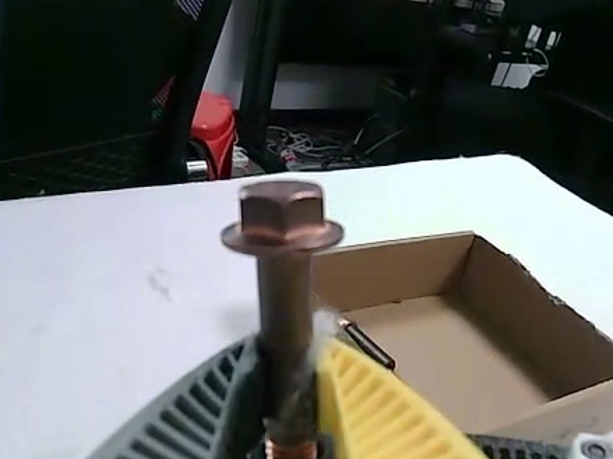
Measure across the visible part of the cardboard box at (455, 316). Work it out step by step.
True size ~ 15.2 cm
Edge pixels: (367, 244), (593, 430)
Size in pixels = sqrt((593 - 367)**2 + (430 - 244)**2) = 293 px
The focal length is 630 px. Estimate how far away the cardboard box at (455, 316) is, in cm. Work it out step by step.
Distance = focal length * true size / size in pixels = 630 * 15.2 / 293 = 32.7 cm
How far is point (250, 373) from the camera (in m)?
0.114
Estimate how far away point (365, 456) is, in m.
0.095
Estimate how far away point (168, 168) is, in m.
0.603
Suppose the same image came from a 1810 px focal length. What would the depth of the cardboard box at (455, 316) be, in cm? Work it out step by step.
Distance = focal length * true size / size in pixels = 1810 * 15.2 / 293 = 93.9 cm
